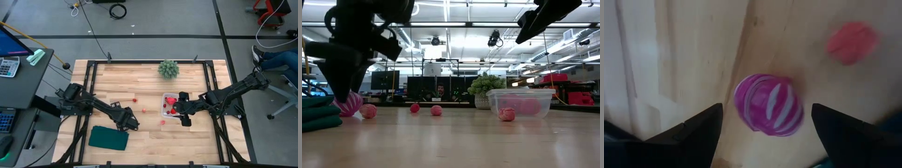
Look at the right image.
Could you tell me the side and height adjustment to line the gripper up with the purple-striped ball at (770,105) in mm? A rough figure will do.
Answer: right 1 / up 7
